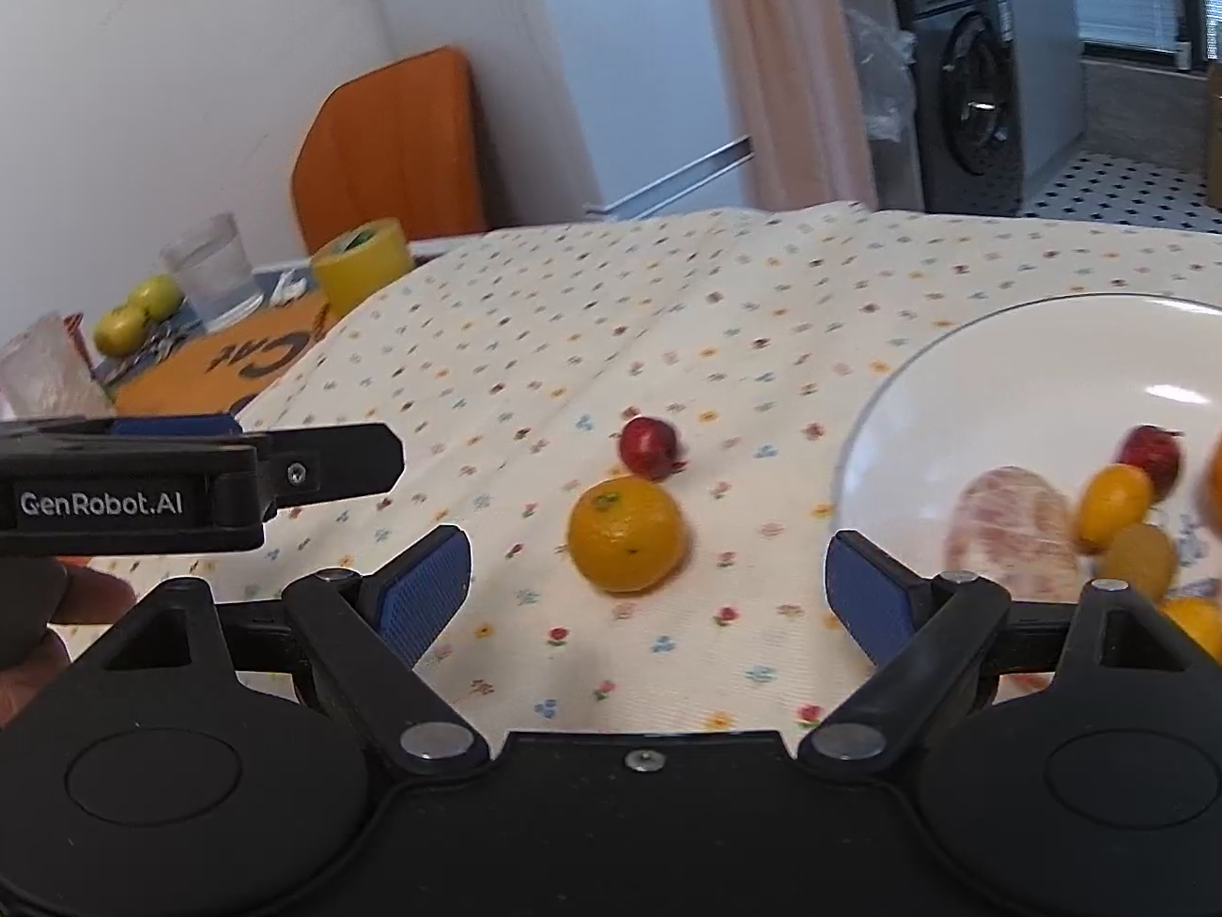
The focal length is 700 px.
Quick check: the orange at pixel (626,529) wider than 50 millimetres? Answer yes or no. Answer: no
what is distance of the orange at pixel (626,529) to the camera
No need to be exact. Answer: 22 centimetres
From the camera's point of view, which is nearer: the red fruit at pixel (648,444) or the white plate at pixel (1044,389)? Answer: the white plate
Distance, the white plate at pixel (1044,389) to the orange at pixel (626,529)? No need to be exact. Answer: 15 centimetres
